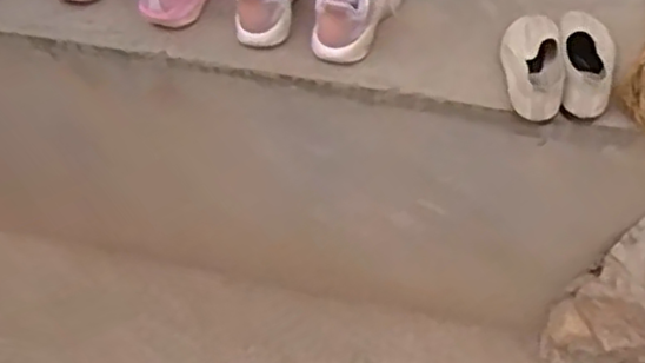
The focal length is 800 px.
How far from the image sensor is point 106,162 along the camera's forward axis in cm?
160.4

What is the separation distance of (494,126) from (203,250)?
0.756 metres

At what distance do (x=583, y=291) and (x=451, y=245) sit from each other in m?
0.251

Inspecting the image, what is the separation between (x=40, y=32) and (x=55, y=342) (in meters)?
0.681

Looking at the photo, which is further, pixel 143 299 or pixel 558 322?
pixel 143 299

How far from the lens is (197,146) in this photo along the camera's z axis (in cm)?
152.0

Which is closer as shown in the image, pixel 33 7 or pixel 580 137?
pixel 580 137

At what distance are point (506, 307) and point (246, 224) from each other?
54.7 centimetres

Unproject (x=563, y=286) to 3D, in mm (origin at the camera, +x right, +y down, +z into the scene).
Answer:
(447, 195, 1485)

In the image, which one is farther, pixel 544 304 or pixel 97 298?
pixel 97 298

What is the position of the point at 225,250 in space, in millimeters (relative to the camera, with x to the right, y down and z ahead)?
(-205, 145, 1728)

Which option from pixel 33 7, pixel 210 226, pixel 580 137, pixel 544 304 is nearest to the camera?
pixel 580 137

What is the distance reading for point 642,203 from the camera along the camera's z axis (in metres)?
1.293

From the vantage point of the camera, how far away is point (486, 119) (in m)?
1.226

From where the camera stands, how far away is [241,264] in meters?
1.736

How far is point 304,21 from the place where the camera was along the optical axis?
1.319m

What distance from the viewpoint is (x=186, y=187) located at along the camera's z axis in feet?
5.328

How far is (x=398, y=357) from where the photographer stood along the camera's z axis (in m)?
1.640

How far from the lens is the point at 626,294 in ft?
4.521

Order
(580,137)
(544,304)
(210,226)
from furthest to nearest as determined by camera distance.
(210,226)
(544,304)
(580,137)

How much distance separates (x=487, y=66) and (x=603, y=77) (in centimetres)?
22.8

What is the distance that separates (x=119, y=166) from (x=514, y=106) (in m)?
0.808

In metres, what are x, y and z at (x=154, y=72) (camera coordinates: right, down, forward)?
(-0.283, -0.184, 1.360)
